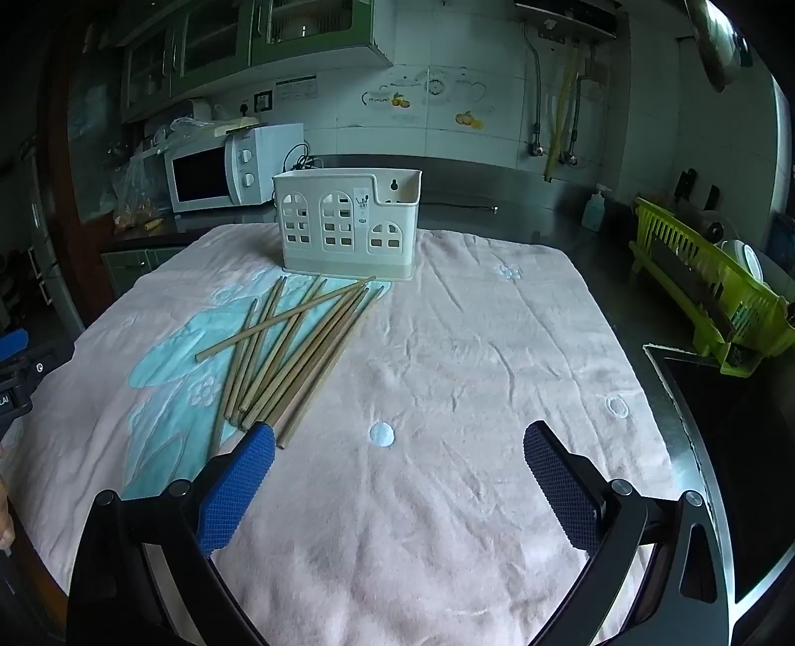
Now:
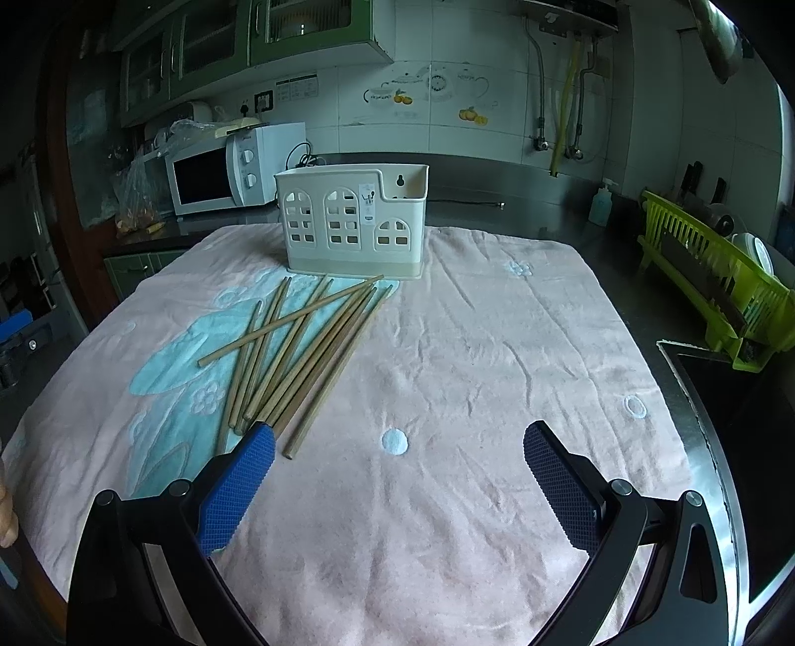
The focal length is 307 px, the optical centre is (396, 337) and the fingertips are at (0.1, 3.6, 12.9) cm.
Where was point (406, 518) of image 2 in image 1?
[391, 505]
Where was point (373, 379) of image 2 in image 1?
[363, 375]
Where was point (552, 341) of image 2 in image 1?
[537, 342]
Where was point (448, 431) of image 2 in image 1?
[432, 425]
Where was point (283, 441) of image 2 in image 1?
[276, 431]
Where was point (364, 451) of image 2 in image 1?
[353, 442]
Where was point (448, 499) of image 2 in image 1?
[431, 488]
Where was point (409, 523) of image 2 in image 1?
[393, 510]
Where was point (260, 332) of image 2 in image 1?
[256, 328]
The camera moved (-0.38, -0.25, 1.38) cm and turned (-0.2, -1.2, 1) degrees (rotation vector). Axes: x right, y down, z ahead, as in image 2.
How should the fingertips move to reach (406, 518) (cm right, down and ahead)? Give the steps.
Match in image 1: (391, 505)
Lens distortion: too large to triangulate
Depth ≈ 16.7 cm
Right of the camera ≈ 0.6 cm
Down from the camera ≈ 11.2 cm
Offset = (right, down, depth) - fingertips = (0.6, 11.2, 16.7) - (0.1, 3.6, 12.9) = (0.5, 7.6, 3.8) cm
Between the fingers? no
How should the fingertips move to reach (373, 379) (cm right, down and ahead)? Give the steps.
Match in image 1: (363, 375)
Lens distortion: small
Without the rotation = (363, 375) rotated by (0.2, 1.2, -1) degrees = (370, 374)
Parallax in y = 374 - 379 = -5 px, too small to triangulate
Depth ≈ 25.8 cm
Right of the camera = (x - centre x) × depth / focal length = (373 - 396) × 25.8 / 307 = -1.9 cm
Down from the camera = (y - centre y) × depth / focal length = (379 - 337) × 25.8 / 307 = 3.5 cm
Offset = (right, down, depth) - fingertips = (-1.9, 3.5, 25.8) - (0.1, 3.6, 12.9) = (-2.0, -0.1, 12.9) cm
Between the fingers? no
